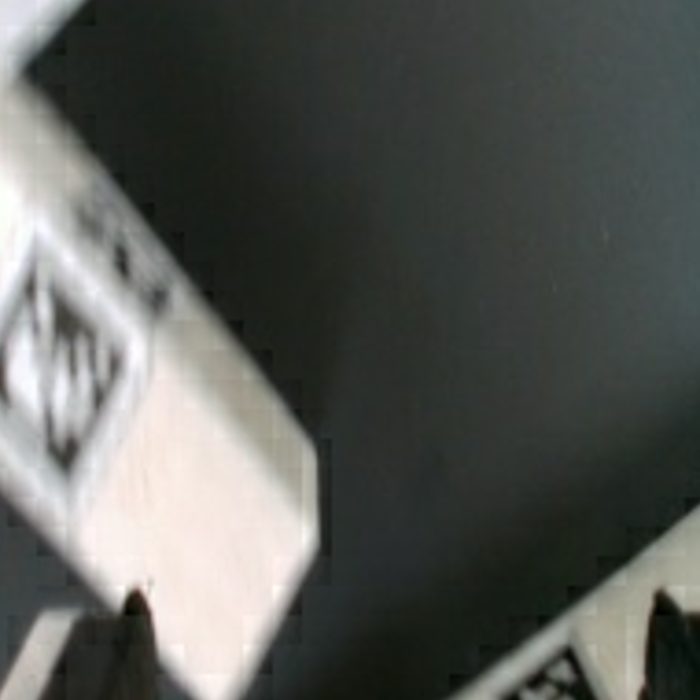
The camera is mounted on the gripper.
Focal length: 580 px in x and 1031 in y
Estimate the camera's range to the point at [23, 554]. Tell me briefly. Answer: Depth: 143 mm.
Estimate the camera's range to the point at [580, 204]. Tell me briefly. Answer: Depth: 141 mm.
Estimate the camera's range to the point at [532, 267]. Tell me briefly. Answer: Depth: 142 mm.
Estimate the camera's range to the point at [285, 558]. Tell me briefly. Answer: Depth: 116 mm.
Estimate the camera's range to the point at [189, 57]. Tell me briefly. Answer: Depth: 131 mm.
